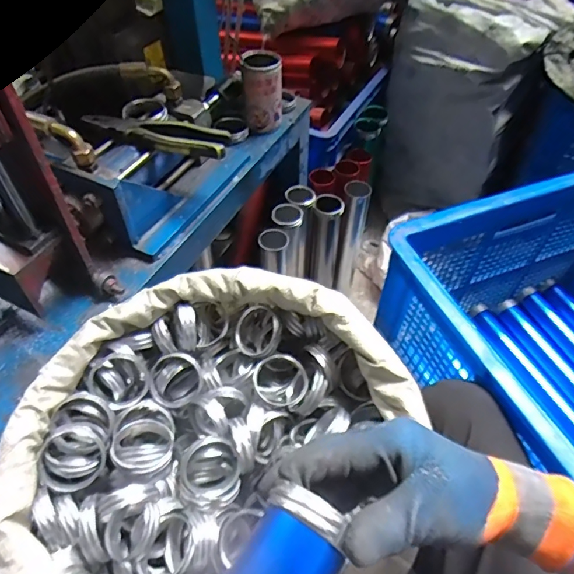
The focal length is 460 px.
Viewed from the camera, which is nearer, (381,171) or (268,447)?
(268,447)

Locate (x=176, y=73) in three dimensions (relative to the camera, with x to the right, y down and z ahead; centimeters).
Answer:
(-18.6, -36.0, 78.0)

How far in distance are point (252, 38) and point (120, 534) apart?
37.05 inches

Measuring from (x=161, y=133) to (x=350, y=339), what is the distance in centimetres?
36.2

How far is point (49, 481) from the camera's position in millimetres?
422

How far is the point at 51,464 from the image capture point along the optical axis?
1.407 feet

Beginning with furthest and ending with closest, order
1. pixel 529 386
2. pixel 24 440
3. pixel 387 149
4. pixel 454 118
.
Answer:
pixel 387 149 → pixel 454 118 → pixel 529 386 → pixel 24 440

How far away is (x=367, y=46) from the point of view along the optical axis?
1.14m

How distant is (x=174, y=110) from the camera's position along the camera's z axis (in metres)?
0.65

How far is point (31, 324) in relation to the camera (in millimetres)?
527

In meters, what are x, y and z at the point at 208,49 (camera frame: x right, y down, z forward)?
(-0.127, -0.384, 0.747)

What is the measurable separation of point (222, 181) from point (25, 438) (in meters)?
0.43

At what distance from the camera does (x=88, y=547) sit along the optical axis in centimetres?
40.2

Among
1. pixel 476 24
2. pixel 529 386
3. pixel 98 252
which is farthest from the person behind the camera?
pixel 476 24

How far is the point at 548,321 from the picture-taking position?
0.91 meters

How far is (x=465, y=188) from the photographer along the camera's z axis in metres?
1.21

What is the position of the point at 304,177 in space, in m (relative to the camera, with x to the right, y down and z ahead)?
(0.037, -0.230, 0.970)

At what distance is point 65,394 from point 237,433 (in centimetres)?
17.6

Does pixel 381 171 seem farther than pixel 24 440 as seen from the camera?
Yes

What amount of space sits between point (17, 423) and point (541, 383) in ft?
2.67

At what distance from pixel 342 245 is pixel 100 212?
57.7 centimetres

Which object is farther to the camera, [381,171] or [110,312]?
[381,171]

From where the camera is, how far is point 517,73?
40.72 inches
